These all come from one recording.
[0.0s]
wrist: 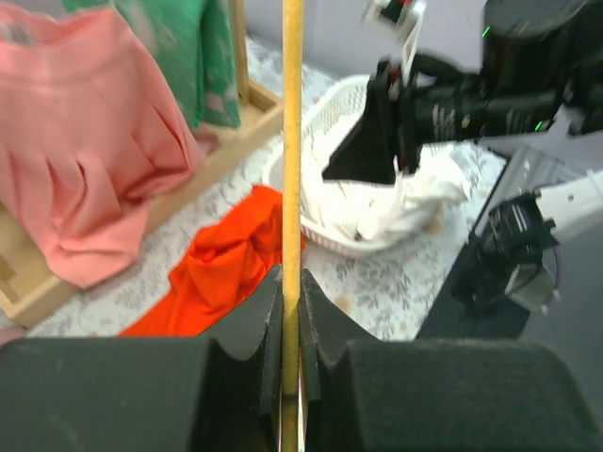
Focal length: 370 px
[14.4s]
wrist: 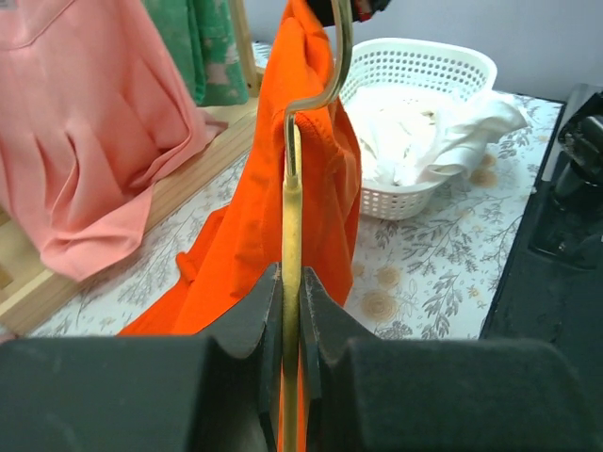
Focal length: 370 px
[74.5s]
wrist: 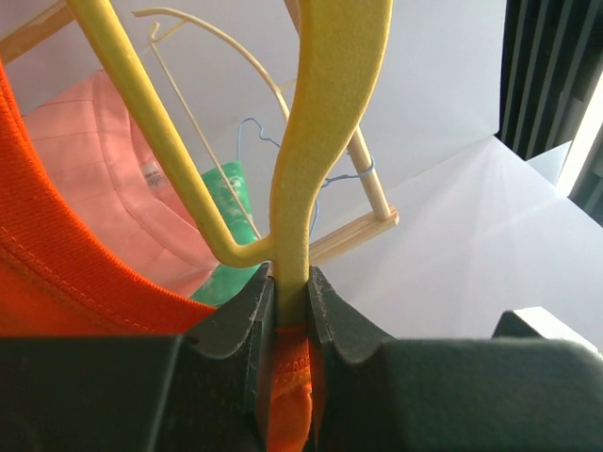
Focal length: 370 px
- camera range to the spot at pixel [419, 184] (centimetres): 98
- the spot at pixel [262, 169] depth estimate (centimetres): 80
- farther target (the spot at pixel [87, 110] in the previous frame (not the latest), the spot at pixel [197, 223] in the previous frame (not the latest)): spot at pixel [197, 223] in the previous frame (not the latest)
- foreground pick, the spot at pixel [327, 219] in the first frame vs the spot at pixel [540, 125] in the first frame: spot at pixel [540, 125] in the first frame
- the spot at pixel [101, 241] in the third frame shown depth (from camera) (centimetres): 46
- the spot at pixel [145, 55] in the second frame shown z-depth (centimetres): 42
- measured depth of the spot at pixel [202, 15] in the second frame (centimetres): 48
